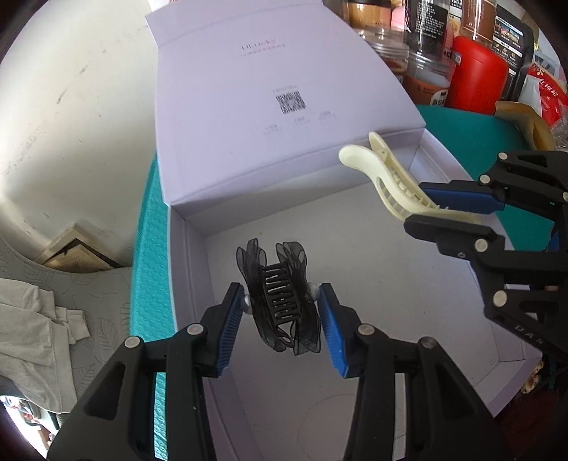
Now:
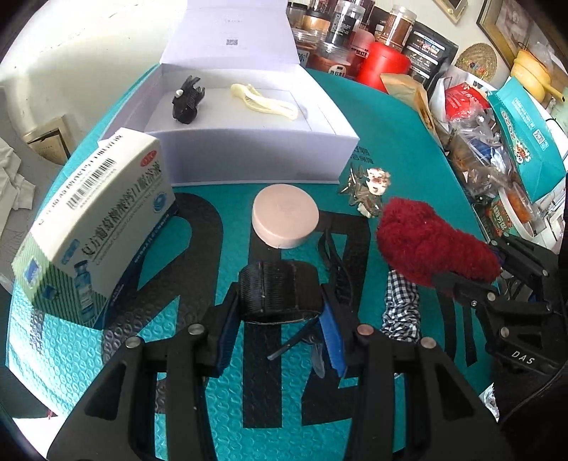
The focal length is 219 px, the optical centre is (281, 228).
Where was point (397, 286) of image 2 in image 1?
out of view
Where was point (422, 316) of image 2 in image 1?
out of view
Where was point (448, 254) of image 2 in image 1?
moved
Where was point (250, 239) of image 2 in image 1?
out of view
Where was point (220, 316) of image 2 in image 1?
on the gripper
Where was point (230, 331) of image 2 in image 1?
on the gripper
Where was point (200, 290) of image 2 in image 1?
out of view
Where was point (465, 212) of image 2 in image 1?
out of view
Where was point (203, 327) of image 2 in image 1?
on the gripper
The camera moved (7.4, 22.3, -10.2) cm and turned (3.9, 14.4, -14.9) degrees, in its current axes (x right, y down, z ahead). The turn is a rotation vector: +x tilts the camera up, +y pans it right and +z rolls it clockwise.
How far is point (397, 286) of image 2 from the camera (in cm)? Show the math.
Same point in image 1: out of view, so can't triangulate
Estimated depth ≈ 15.4 cm
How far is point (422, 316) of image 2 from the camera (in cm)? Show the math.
Same point in image 1: out of view, so can't triangulate
Estimated depth ≈ 15.8 cm
